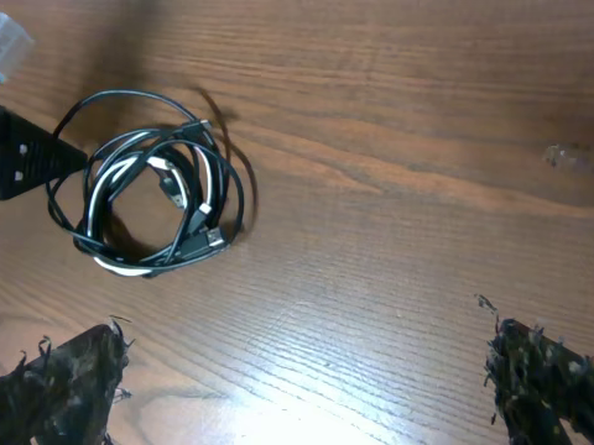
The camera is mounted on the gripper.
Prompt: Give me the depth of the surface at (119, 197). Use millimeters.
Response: 374 millimeters.

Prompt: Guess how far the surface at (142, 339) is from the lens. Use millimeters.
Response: 348 millimeters.

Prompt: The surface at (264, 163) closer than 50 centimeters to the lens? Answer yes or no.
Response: Yes.

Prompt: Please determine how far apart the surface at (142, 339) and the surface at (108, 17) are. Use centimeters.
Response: 32.2 centimeters.

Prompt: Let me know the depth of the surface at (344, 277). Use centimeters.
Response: 29.3 centimeters.

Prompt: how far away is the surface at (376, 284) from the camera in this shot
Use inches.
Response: 11.2 inches.

